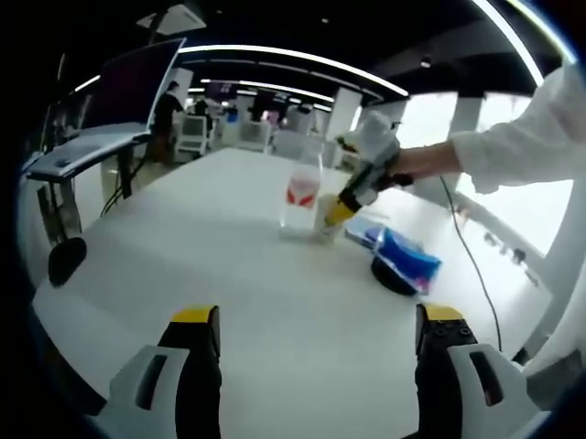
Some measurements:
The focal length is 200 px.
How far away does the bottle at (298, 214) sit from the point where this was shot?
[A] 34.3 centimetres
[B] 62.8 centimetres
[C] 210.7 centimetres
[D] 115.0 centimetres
[A] 34.3 centimetres

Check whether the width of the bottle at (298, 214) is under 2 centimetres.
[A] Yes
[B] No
[B] No

